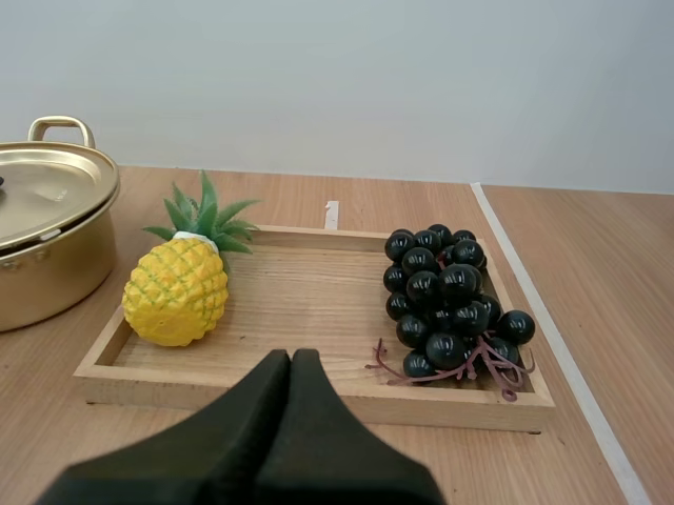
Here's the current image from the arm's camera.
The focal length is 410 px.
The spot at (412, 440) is 0 inches above the table.
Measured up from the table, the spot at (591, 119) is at 3 inches.
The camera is 8 inches above the table.
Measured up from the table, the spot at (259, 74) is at 4 inches.
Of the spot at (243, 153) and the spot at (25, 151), the spot at (243, 153) is lower.
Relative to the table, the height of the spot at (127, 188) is 0 inches.
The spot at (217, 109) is 3 inches above the table.
